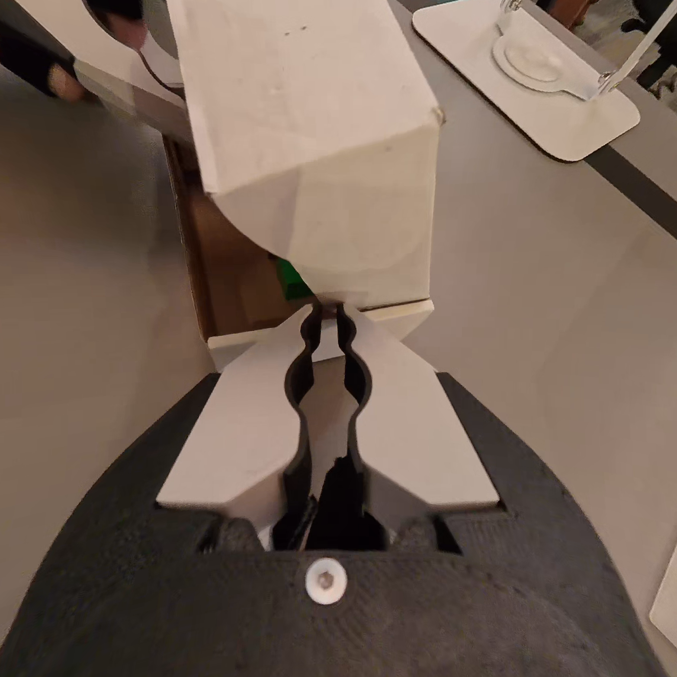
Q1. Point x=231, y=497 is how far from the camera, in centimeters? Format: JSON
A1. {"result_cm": 6.3}

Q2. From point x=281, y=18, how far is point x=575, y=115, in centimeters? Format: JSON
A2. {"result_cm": 38.9}

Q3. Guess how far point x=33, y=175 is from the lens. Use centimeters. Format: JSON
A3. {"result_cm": 20.6}

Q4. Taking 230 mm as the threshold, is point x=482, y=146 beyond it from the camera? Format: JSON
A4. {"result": true}

